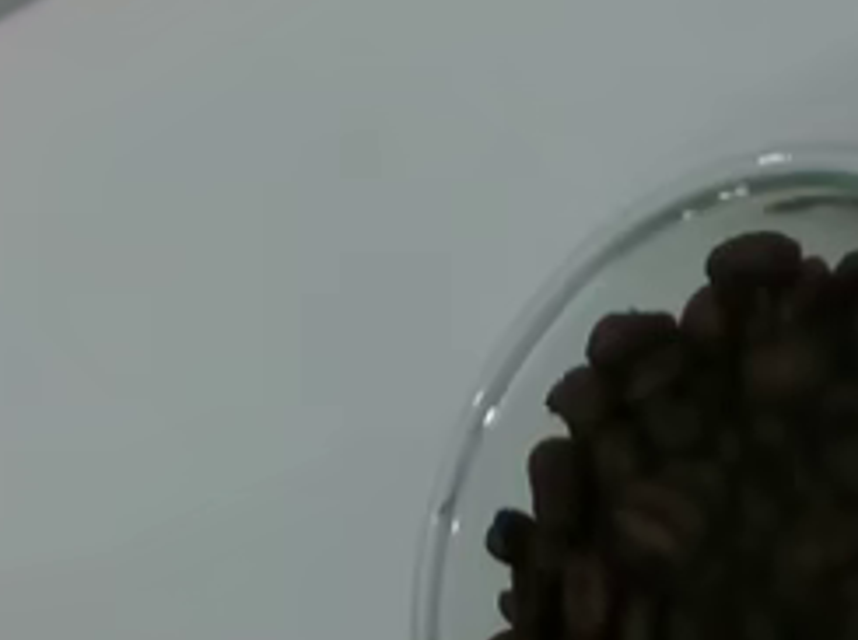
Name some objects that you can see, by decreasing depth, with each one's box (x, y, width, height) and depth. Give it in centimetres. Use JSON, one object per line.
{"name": "brown coffee bean", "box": [483, 507, 49, 60], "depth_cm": 23.7}
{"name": "brown coffee bean", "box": [585, 311, 91, 60], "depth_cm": 23.6}
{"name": "brown coffee bean", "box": [529, 437, 56, 95], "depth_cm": 23.6}
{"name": "brown coffee bean", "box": [546, 364, 63, 66], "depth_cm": 23.6}
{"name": "brown coffee bean", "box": [679, 287, 49, 63], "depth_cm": 23.2}
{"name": "brown coffee bean", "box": [592, 423, 56, 74], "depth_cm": 23.2}
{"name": "brown coffee bean", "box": [560, 553, 53, 87], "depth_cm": 22.9}
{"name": "brown coffee bean", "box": [704, 231, 98, 56], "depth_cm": 22.9}
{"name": "brown coffee bean", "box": [613, 479, 94, 88], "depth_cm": 22.6}
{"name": "brown coffee bean", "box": [742, 332, 88, 74], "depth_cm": 22.1}

